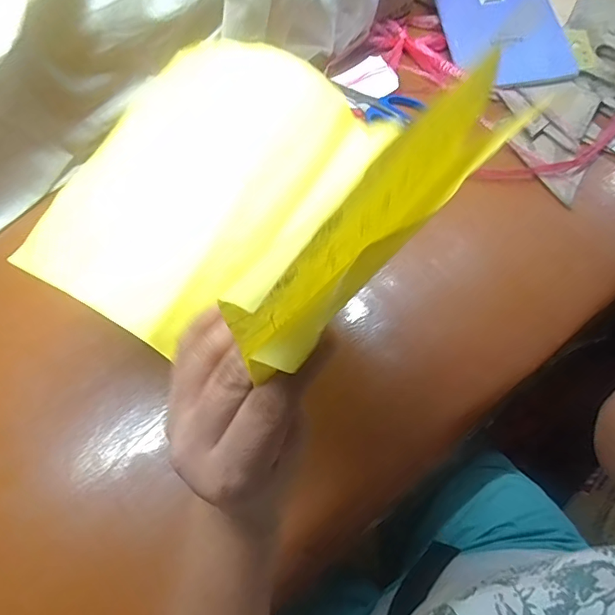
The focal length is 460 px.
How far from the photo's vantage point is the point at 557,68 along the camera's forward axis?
585mm

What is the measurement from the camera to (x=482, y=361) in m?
0.442

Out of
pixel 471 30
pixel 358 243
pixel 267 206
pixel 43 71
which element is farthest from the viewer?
pixel 471 30

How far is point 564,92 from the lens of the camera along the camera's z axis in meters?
0.570

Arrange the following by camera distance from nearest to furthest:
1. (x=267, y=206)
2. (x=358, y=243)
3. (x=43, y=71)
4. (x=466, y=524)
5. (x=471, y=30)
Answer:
(x=358, y=243), (x=267, y=206), (x=43, y=71), (x=466, y=524), (x=471, y=30)

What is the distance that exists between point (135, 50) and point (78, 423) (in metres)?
0.353

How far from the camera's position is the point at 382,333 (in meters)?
0.461

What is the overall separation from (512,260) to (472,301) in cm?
6.9

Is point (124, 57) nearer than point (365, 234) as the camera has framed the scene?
No

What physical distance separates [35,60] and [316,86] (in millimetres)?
264

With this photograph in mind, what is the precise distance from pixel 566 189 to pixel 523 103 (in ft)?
0.426

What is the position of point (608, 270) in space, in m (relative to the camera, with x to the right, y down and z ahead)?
(0.321, -0.040, 0.492)

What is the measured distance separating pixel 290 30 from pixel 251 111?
234 mm

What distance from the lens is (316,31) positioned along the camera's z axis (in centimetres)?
52.2

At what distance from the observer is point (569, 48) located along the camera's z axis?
58.5 cm

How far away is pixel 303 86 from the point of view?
1.041 feet

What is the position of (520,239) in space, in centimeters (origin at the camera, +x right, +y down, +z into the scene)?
(23.1, -7.3, 50.1)

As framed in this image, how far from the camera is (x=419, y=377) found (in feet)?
1.483

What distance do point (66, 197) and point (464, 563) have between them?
1.527 feet

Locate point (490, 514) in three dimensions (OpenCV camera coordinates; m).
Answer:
(0.194, 0.220, 0.494)

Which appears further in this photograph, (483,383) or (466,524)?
(466,524)

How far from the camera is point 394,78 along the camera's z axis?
57.7 centimetres

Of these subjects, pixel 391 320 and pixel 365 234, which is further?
pixel 391 320
